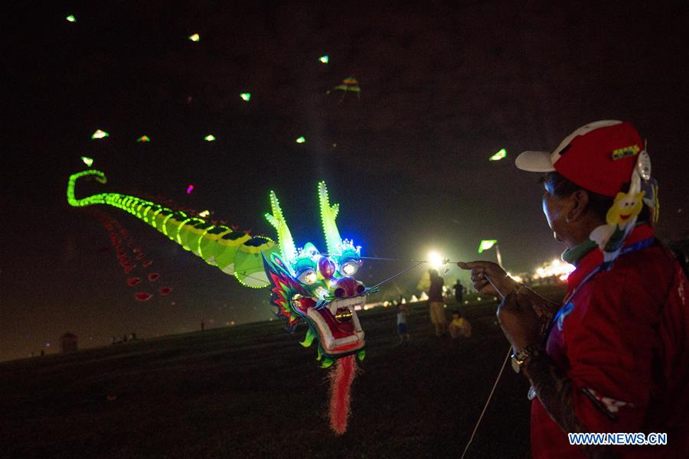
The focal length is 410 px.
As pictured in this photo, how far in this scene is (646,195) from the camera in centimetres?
149

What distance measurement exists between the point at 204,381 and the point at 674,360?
10592 millimetres

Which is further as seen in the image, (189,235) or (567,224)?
(189,235)

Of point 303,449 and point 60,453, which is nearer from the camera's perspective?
point 303,449

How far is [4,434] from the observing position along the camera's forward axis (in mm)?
7195

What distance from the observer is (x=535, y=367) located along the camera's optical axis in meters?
1.46

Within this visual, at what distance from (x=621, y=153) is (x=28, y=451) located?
818cm

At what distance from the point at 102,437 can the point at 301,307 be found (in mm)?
4537

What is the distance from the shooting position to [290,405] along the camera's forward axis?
275 inches

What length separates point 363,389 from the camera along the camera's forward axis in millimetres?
7449

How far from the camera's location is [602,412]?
1.20 metres

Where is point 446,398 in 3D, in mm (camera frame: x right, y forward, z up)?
(1583, 6359, -2627)

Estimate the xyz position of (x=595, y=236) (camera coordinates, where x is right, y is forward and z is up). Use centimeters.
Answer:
(86, 141, -2)

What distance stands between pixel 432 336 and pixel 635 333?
1222 cm

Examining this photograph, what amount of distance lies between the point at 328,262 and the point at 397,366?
5.47 metres

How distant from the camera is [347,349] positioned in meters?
4.08

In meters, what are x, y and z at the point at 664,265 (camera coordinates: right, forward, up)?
(1.05, 1.35, -0.12)

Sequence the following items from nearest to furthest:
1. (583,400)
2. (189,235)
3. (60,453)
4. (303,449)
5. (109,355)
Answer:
(583,400) < (303,449) < (60,453) < (189,235) < (109,355)

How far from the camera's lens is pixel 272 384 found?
890 centimetres

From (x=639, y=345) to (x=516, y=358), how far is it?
0.46 metres

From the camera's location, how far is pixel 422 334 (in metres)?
13.7

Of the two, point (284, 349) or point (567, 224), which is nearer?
point (567, 224)

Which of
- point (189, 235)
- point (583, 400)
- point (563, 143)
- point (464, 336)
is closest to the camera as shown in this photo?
point (583, 400)
